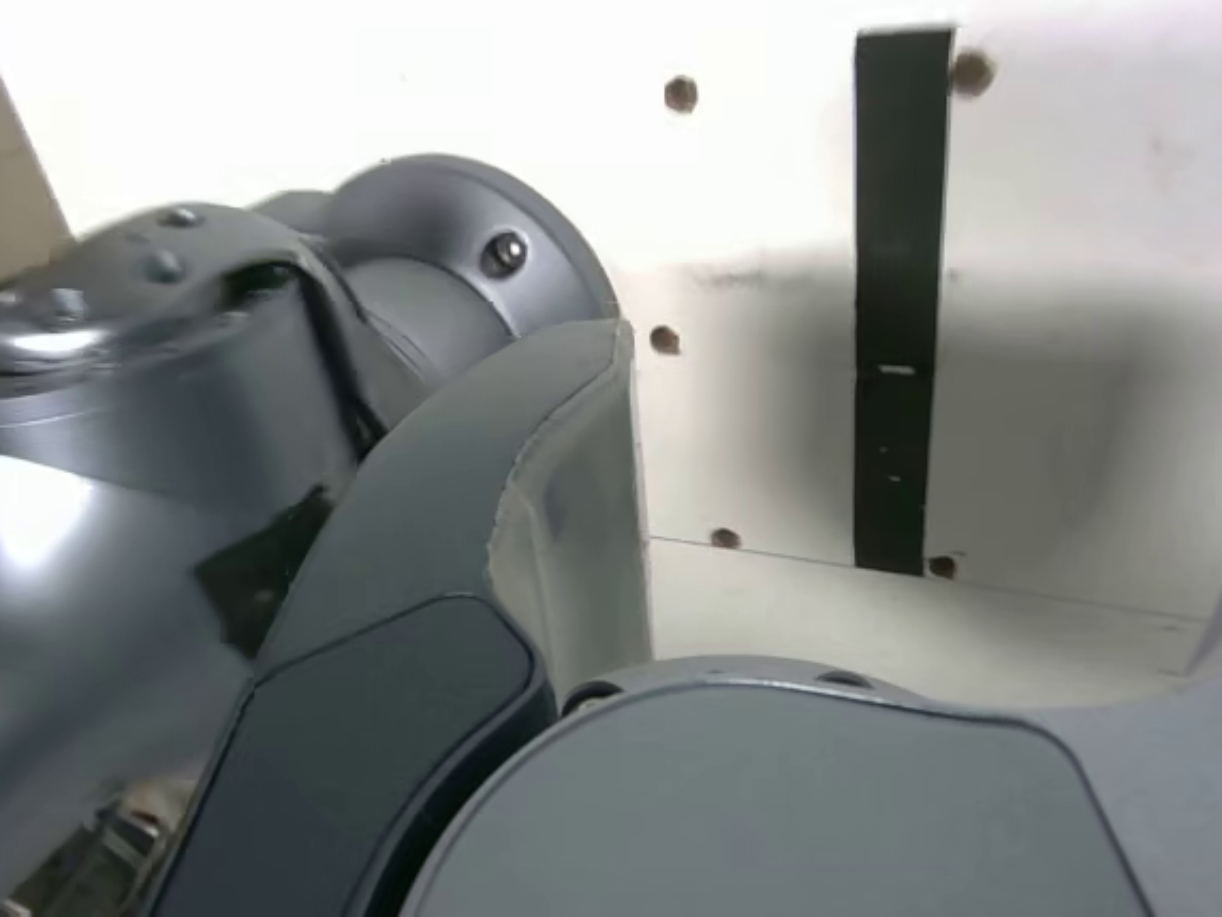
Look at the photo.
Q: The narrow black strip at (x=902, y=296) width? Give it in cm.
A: roughly 2.0 centimetres
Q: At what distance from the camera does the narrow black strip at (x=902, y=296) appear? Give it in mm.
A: Estimated at 204 millimetres.
